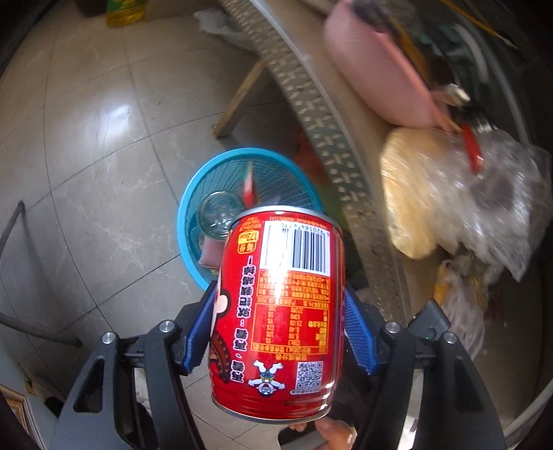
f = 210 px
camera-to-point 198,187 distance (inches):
10.6
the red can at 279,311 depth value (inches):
3.1
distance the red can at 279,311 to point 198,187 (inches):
9.3
